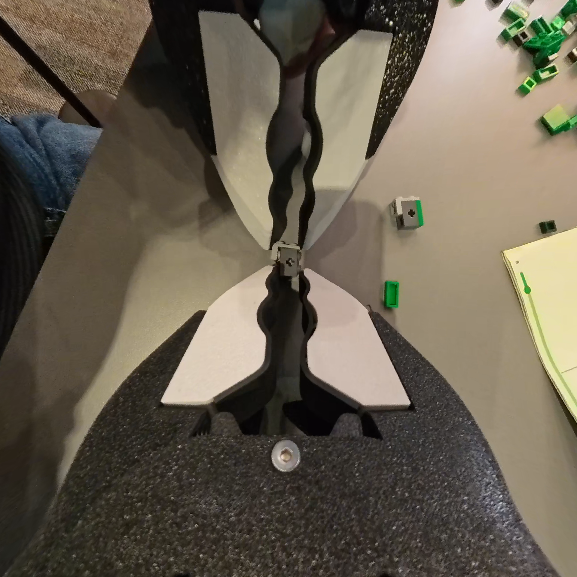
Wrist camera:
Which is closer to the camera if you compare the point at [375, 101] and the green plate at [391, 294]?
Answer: point at [375, 101]
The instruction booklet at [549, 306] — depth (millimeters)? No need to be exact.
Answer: 159
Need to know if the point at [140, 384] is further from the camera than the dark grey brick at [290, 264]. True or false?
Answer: False
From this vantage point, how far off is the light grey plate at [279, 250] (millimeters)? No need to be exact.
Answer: 141
